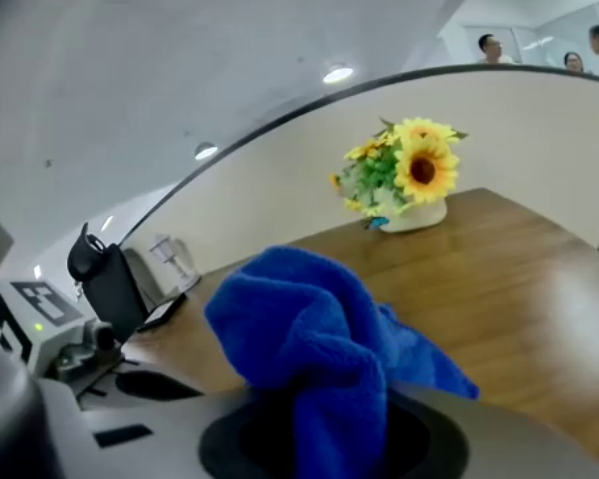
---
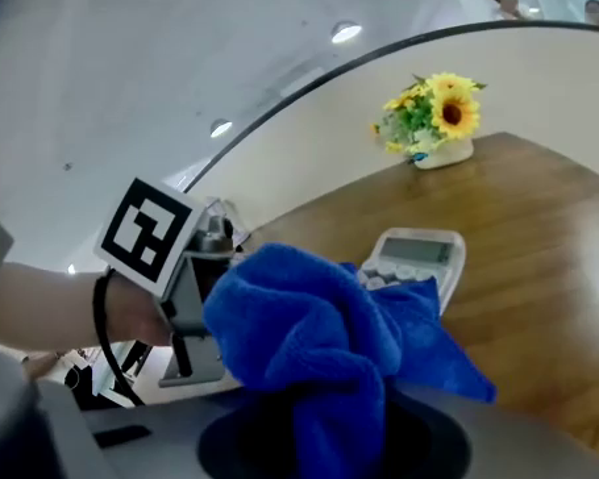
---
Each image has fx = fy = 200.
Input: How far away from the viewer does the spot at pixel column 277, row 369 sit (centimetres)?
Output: approximately 6.6 centimeters
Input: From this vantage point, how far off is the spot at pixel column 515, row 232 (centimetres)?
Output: approximately 13.0 centimeters
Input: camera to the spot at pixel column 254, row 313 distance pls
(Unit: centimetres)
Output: approximately 7.8 centimeters
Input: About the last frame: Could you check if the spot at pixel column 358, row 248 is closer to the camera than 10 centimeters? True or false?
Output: false
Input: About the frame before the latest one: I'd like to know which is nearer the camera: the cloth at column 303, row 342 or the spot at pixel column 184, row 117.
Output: the cloth at column 303, row 342
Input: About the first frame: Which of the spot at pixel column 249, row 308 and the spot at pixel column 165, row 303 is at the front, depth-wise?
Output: the spot at pixel column 249, row 308
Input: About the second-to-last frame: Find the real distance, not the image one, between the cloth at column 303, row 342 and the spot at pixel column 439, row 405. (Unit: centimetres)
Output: approximately 5.7 centimeters
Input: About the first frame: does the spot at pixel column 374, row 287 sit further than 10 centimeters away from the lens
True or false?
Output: true
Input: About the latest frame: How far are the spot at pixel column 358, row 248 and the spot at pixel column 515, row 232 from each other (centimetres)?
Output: approximately 19.5 centimeters
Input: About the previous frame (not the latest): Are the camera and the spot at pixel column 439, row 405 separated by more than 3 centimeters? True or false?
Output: true
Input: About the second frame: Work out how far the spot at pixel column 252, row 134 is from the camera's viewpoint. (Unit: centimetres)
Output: approximately 56.6 centimeters
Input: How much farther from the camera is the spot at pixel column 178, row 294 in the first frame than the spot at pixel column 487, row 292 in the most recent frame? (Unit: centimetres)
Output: 44.8 centimeters
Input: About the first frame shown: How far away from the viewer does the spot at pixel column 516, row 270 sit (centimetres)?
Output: approximately 12.7 centimeters
